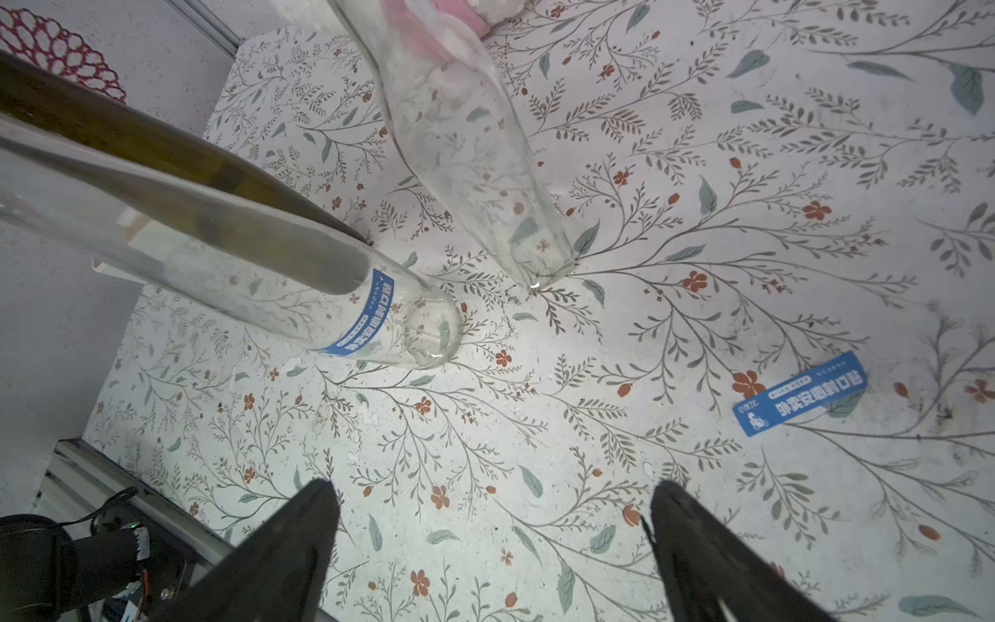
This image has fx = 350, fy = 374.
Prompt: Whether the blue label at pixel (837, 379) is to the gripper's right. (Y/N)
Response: Y

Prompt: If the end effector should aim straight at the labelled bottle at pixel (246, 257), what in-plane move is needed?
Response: left: 0.126 metres, up: 0.029 metres

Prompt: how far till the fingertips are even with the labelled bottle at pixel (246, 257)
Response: 0.104 metres

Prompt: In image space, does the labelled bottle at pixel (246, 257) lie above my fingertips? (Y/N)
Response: Y

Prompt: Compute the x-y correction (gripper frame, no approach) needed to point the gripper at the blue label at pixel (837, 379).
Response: right: 0.217 metres, down: 0.050 metres

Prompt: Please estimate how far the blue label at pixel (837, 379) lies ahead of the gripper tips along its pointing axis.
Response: 0.116 metres

